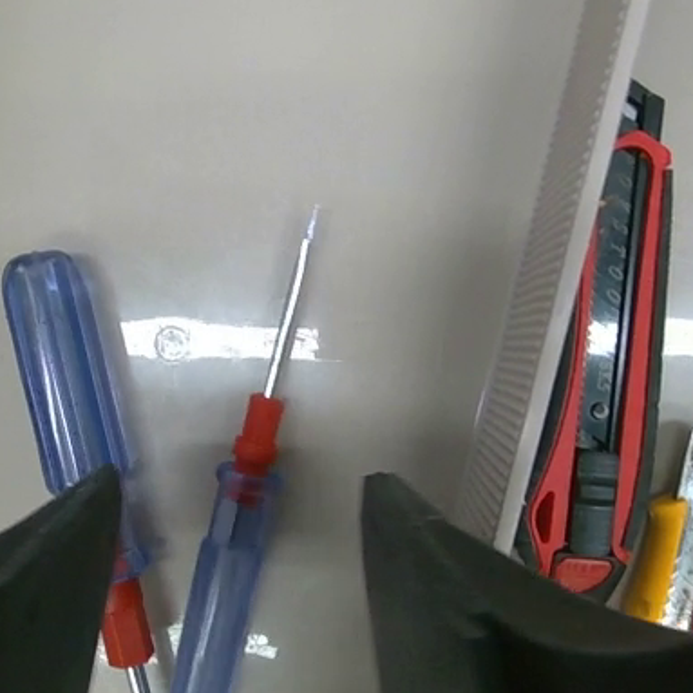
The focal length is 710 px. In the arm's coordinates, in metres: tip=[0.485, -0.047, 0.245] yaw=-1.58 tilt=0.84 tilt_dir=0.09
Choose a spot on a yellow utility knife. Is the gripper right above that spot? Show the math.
Yellow utility knife: at (679, 588)
Spot straight below the gripper: (259, 474)
Error right in the picture ≈ 0.124 m
Error up in the picture ≈ -0.043 m
Picture right, in the arm's axes = (cos(yaw), sin(yaw)) = (cos(-1.58), sin(-1.58)) = (-0.009, -1.000)
Picture up, in the arm's axes = (-sin(yaw), cos(yaw)) = (1.000, -0.009)
Move = error right * picture right + error up * picture up = 0.124 * (-0.009, -1.000) + (-0.043) * (1.000, -0.009) = (-0.044, -0.124) m
New position = tip + move = (0.485, -0.047) + (-0.044, -0.124) = (0.441, -0.171) m
Length of the move = sqrt((-0.044)^2 + (-0.124)^2) = 0.132 m
Lined up (within 0.02 m)? 0.132 >= 0.02, so no
